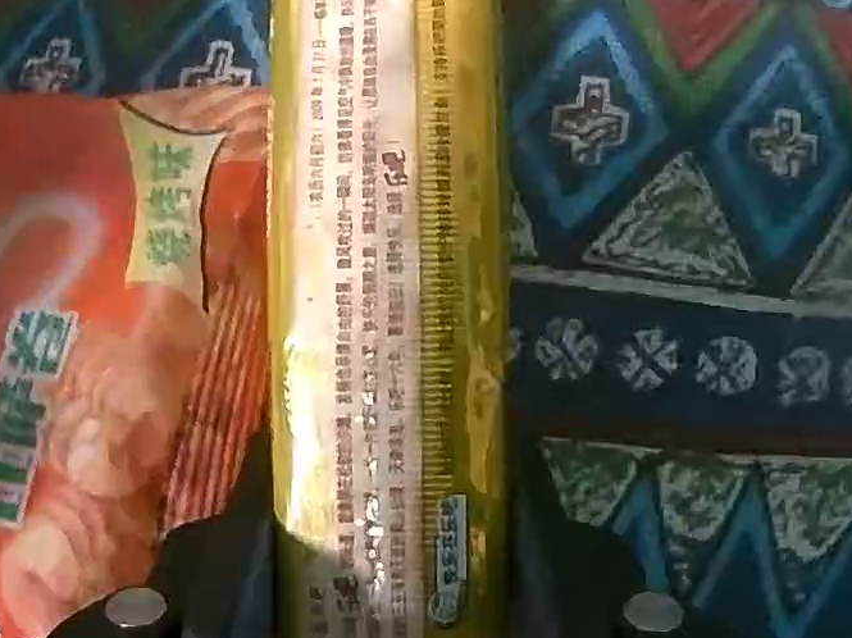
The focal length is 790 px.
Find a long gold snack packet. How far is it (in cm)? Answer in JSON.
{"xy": [387, 256], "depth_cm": 10.1}
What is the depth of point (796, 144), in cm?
13.1
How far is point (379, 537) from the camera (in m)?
0.096
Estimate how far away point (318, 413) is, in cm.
9.9
